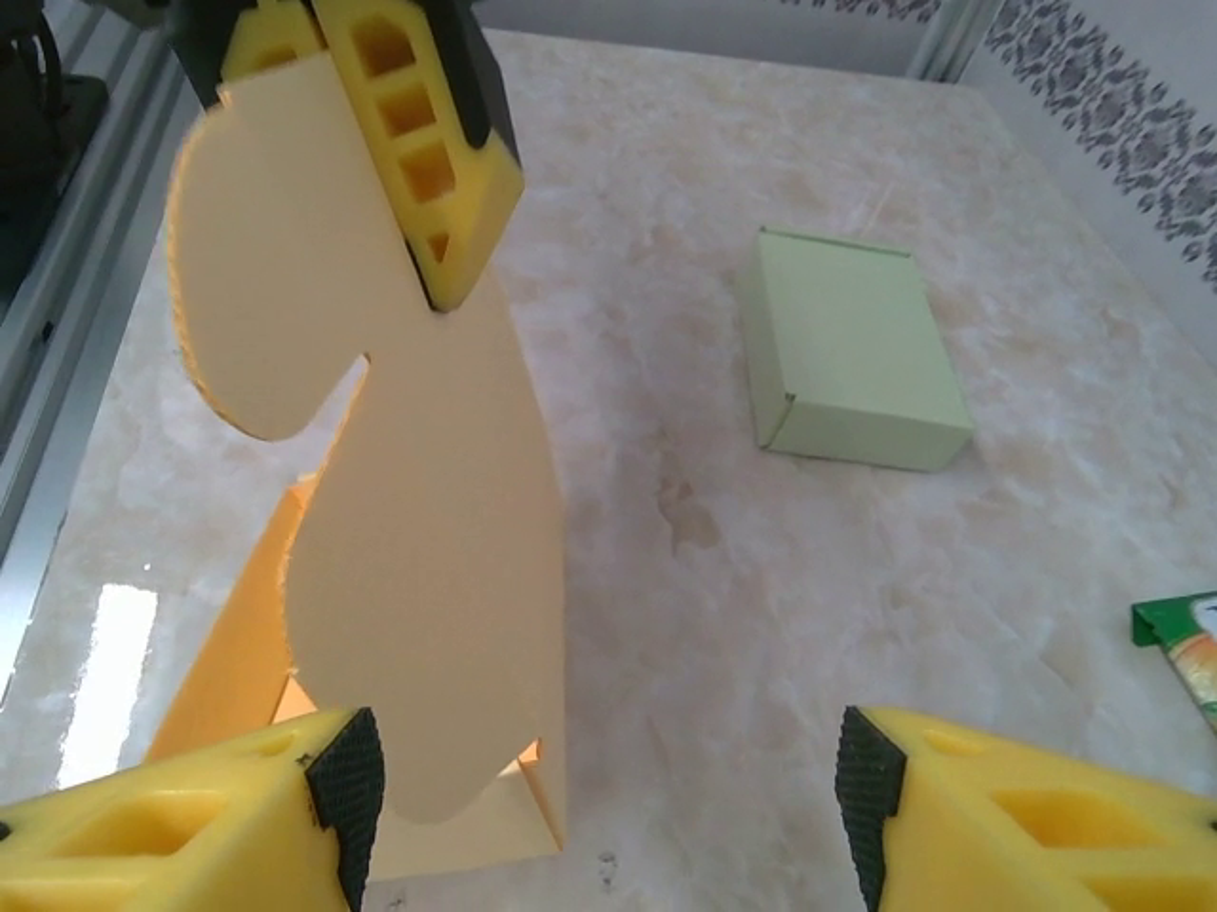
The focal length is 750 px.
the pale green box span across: 115 millimeters
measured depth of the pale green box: 394 millimeters
